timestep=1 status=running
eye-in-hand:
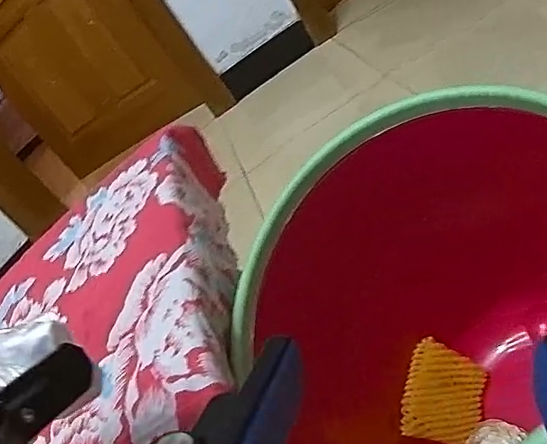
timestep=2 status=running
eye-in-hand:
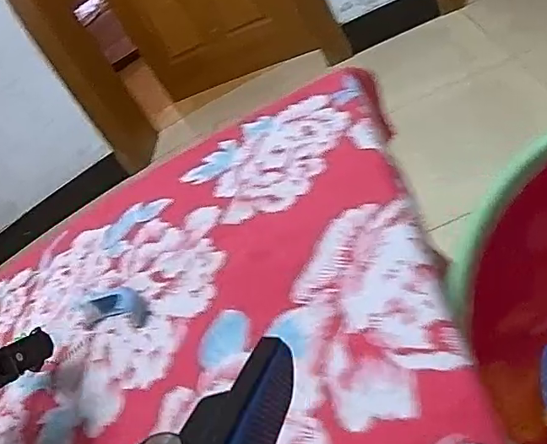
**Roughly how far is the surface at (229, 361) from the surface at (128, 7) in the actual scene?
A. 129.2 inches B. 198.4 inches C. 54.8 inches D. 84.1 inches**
D. 84.1 inches

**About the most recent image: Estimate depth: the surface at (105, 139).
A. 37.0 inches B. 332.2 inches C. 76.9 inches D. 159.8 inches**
C. 76.9 inches

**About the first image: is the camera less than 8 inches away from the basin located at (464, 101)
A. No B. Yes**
A. No

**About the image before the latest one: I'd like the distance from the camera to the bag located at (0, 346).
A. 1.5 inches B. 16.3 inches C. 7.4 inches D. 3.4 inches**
C. 7.4 inches

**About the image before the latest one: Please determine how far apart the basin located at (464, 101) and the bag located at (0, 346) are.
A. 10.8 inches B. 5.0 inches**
A. 10.8 inches

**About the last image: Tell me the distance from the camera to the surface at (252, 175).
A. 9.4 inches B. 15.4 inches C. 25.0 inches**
B. 15.4 inches

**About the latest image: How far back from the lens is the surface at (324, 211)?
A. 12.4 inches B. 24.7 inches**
A. 12.4 inches

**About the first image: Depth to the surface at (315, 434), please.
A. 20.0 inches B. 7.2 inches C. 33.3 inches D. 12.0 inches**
D. 12.0 inches

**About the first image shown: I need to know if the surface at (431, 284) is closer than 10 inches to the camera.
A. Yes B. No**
B. No

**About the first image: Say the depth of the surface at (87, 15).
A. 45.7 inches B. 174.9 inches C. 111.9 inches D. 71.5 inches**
D. 71.5 inches

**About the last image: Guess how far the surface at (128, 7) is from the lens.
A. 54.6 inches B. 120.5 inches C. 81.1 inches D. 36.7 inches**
C. 81.1 inches

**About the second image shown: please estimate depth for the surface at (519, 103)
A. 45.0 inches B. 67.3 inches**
A. 45.0 inches

